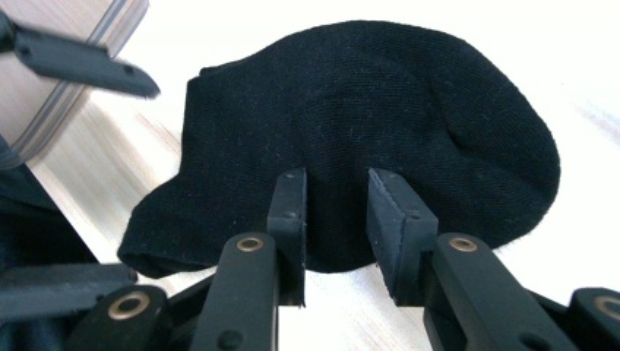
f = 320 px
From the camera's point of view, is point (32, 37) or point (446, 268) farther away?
Probably point (32, 37).
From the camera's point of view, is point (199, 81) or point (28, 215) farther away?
Probably point (28, 215).
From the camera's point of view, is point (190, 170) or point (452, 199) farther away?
Probably point (190, 170).
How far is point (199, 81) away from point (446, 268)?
Looks like 11.0 centimetres.
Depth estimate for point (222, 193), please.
11.8 centimetres from the camera.
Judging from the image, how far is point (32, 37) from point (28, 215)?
I'd say 17.8 centimetres.
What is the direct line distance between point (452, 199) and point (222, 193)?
roughly 7.8 centimetres
